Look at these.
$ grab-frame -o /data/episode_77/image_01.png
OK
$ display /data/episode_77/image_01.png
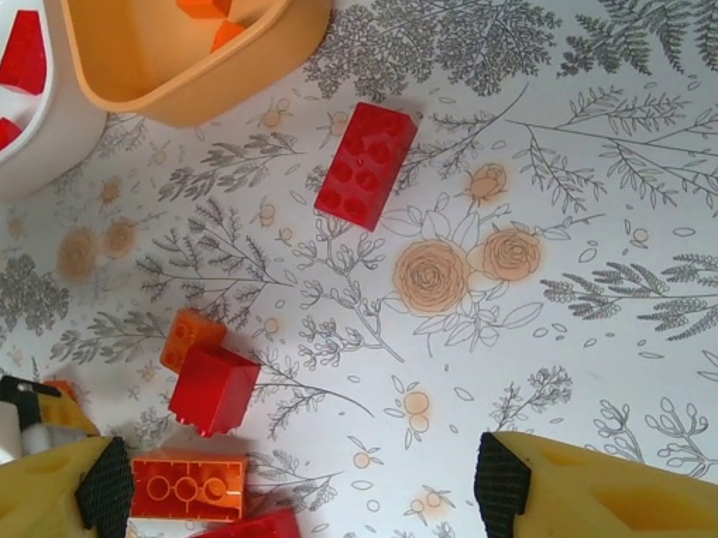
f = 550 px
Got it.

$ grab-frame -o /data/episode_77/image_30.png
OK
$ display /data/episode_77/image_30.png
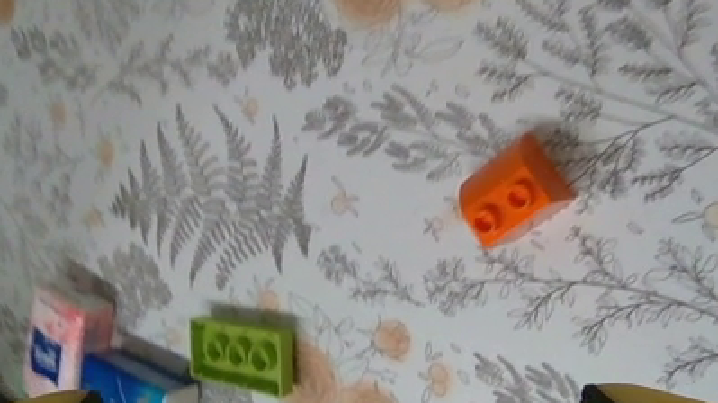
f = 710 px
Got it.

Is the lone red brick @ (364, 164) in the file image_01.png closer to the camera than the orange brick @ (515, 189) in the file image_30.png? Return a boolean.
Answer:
False
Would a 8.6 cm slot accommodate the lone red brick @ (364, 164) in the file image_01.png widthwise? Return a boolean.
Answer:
True
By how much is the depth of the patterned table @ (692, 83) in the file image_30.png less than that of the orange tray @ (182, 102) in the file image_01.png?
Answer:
7.8 cm.
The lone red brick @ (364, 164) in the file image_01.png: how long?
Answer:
~6.3 cm.
